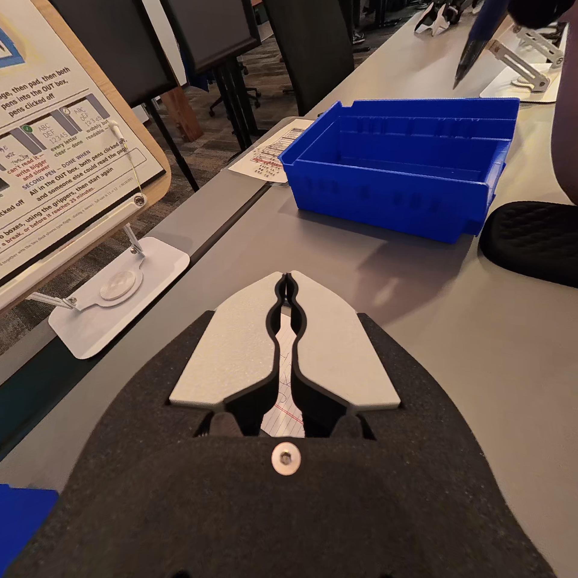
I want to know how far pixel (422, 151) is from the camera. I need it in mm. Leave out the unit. 440
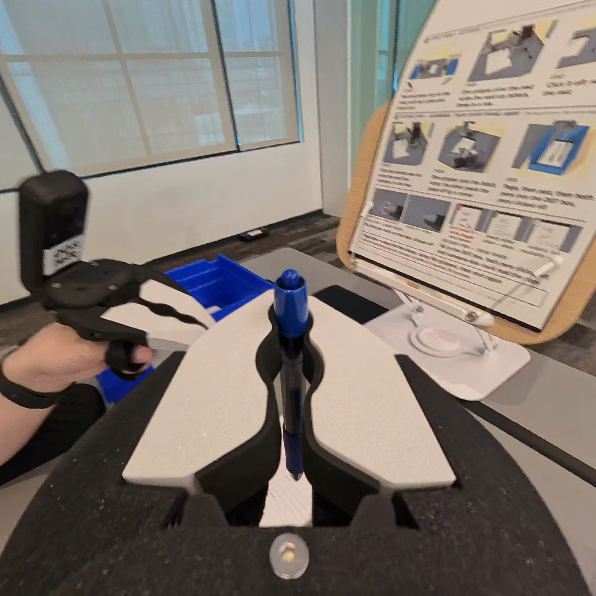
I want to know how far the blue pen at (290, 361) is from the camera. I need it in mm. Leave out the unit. 121
